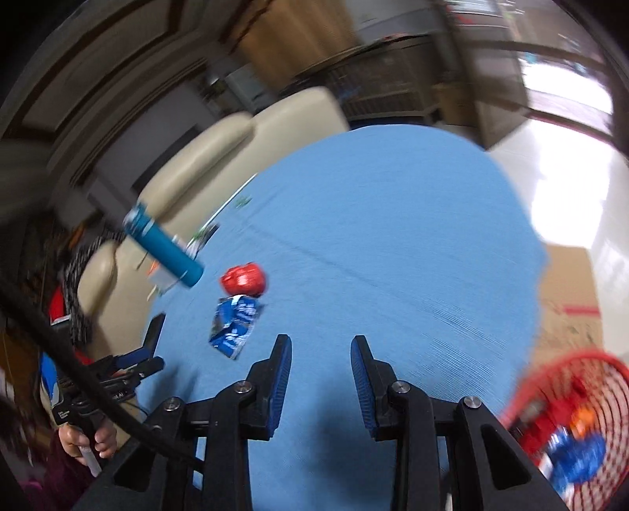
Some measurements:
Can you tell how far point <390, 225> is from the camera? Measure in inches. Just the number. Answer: 12
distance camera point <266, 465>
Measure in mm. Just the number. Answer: 180
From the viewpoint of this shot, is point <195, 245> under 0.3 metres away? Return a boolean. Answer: False
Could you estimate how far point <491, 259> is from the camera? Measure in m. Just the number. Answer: 0.20
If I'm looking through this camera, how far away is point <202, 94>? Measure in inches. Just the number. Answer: 125
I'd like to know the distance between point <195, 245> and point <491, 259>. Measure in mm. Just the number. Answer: 687
